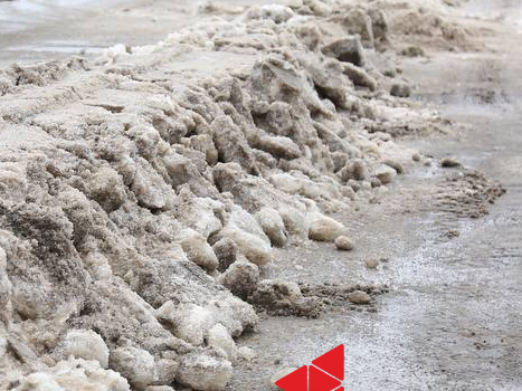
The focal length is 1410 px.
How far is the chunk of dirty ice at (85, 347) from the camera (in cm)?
394.5
